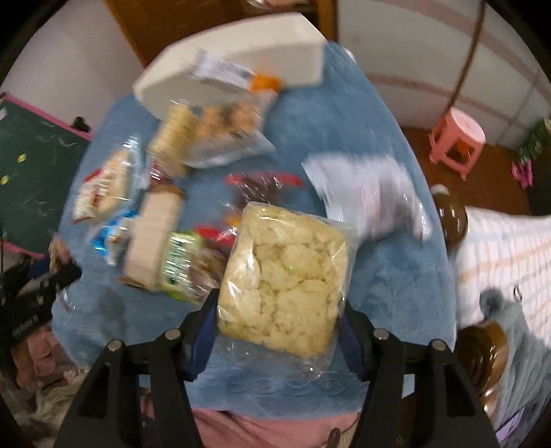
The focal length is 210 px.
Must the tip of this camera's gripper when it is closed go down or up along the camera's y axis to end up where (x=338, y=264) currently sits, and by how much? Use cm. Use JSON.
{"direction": "up", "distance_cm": 2.4}

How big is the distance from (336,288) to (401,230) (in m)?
0.137

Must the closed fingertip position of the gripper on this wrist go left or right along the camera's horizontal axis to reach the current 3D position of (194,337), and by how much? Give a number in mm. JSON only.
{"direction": "left", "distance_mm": 34}

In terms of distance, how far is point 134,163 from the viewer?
264 millimetres

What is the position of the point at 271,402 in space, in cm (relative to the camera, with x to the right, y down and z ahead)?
(-0.5, 15.6, 15.4)

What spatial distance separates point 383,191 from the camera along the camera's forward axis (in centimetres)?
15.3

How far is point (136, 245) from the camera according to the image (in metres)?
0.213

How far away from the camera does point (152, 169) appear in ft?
0.867

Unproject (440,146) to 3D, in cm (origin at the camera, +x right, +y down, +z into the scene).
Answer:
(93.5, -51.3, 83.7)

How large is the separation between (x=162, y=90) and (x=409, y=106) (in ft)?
4.126

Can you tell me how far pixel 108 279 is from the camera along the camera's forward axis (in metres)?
0.230

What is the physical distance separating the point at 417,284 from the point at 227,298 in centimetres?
17.8

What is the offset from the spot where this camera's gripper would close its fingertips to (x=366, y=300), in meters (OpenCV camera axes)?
(0.082, 0.021, 0.046)

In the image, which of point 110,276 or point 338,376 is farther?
point 110,276

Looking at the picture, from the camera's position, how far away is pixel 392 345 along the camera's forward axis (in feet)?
0.221

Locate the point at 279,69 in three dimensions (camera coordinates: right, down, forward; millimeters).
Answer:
(5, -245, 236)

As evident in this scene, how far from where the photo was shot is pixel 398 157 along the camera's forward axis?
217mm

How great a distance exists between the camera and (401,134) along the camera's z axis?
0.749 ft

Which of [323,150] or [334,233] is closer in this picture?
[334,233]

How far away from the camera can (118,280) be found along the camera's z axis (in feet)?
0.743

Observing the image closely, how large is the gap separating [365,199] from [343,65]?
34.9 centimetres

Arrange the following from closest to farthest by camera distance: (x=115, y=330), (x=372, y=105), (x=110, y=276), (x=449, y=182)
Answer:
(x=115, y=330)
(x=110, y=276)
(x=372, y=105)
(x=449, y=182)

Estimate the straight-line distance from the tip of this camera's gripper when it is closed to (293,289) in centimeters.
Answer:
3.5

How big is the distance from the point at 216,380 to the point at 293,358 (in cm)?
12.6

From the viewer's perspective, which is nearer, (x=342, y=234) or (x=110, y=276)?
(x=342, y=234)

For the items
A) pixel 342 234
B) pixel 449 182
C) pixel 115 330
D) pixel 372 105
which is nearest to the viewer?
pixel 342 234

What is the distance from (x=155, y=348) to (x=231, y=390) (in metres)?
0.144
